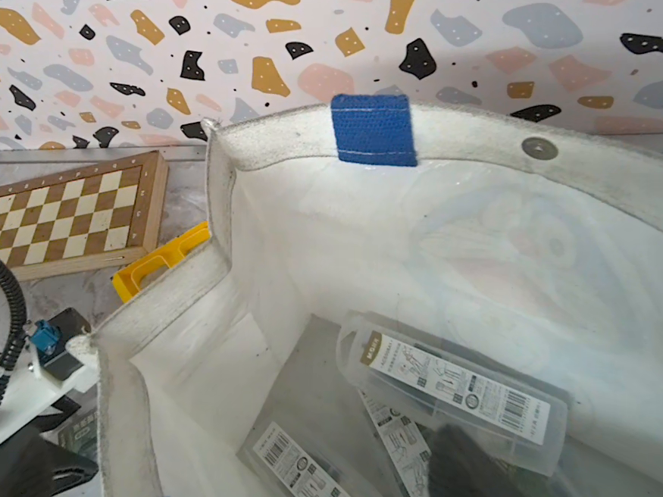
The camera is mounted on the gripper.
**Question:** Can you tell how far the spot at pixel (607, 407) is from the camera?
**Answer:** 34.6 cm, roughly.

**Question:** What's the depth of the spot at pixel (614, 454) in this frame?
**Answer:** It's roughly 36.7 cm from the lens.

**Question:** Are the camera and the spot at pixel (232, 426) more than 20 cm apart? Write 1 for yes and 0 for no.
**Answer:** 1

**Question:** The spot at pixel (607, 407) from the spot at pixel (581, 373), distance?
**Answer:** Approximately 2.4 cm.

